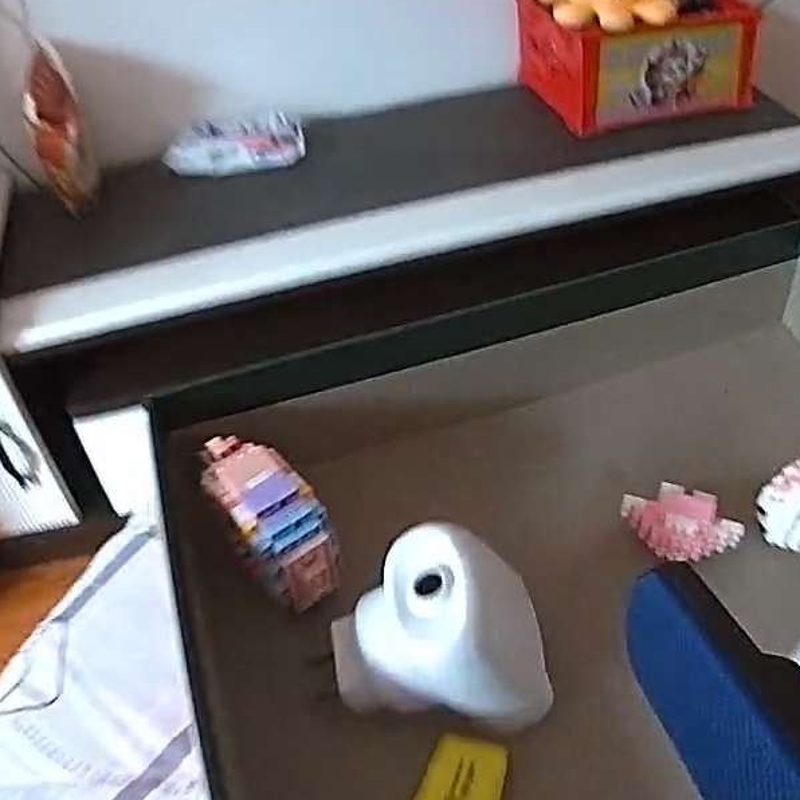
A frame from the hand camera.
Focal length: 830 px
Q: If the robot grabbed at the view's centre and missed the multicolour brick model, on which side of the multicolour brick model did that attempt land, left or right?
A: right
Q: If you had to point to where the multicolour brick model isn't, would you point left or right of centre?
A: right
